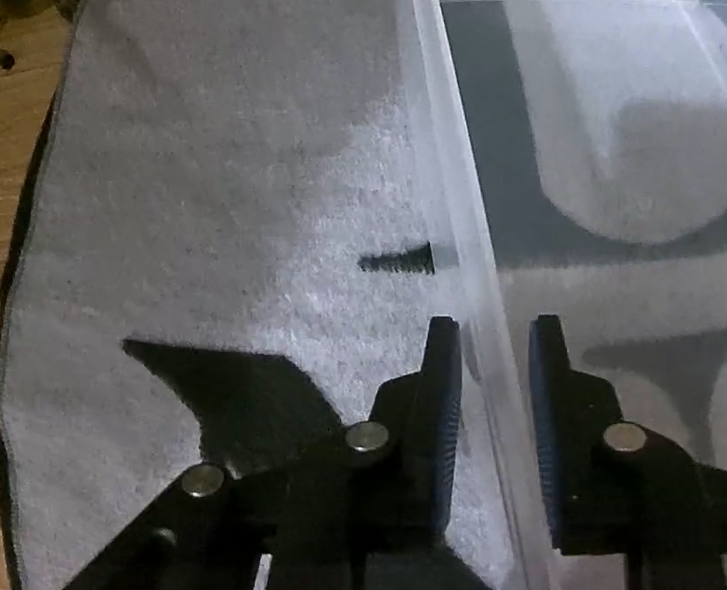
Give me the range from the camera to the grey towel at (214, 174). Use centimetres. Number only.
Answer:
17.5
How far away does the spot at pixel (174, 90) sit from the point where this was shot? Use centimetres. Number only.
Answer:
18.8
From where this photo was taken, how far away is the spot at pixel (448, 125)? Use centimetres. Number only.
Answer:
9.6
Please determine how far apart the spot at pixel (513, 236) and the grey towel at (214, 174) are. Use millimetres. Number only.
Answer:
101
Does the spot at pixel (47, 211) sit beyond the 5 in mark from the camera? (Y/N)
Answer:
Y
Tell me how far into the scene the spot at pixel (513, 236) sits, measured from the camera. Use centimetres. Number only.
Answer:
16.3
